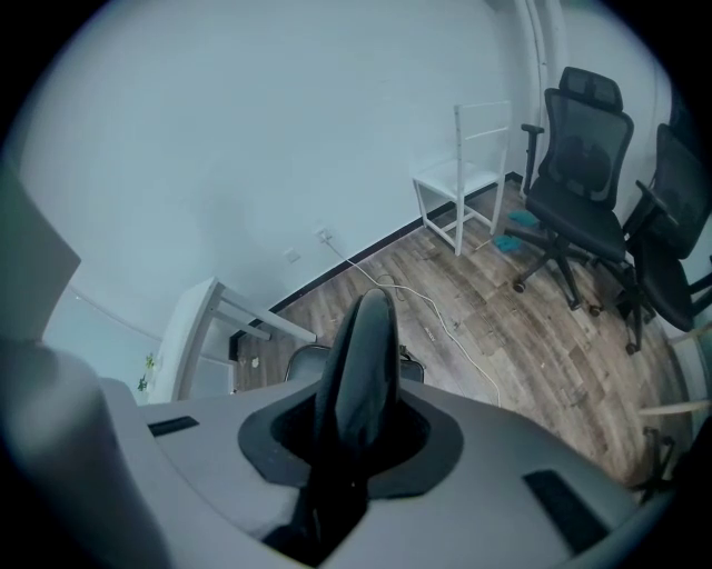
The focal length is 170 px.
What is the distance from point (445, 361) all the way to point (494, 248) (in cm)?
80.9

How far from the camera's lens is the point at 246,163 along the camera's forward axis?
606mm

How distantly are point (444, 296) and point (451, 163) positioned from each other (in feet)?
2.850

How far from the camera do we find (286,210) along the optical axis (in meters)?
0.857

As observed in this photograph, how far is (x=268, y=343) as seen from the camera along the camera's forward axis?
126.0 cm

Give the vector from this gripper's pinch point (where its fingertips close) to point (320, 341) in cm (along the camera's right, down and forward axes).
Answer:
(-24.5, 30.6, 99.4)

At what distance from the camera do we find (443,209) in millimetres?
1191

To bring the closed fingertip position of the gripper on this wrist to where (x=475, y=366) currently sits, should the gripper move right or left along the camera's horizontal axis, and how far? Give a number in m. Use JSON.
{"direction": "right", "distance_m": 0.590}

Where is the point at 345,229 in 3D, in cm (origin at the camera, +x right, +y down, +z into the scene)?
(-8.3, -39.9, 108.0)

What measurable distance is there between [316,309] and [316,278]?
0.802ft

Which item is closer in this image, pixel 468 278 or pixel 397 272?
pixel 468 278

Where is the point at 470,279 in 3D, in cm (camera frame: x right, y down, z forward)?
(67.9, -5.9, 90.5)

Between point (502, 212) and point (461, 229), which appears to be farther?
point (502, 212)

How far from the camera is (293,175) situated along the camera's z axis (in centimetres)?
73.3

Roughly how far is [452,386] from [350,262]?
1044 millimetres

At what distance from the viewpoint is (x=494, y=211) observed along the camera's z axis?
2.743 ft

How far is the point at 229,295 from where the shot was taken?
60.9 cm

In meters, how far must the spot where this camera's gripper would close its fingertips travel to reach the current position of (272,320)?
0.840

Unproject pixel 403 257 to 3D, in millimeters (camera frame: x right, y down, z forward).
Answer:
(328, -231, 1178)

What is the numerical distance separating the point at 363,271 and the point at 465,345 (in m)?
0.831

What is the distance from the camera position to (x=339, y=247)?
1166 mm

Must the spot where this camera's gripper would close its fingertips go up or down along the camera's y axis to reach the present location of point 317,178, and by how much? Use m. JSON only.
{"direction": "up", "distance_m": 0.648}

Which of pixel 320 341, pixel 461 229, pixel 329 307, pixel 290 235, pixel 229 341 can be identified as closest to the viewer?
pixel 461 229

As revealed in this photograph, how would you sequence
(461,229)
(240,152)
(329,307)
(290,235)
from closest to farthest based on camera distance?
(240,152) → (461,229) → (290,235) → (329,307)

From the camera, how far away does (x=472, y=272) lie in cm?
91.7

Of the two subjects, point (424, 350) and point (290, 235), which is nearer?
point (424, 350)

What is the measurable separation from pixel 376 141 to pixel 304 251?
0.802 m
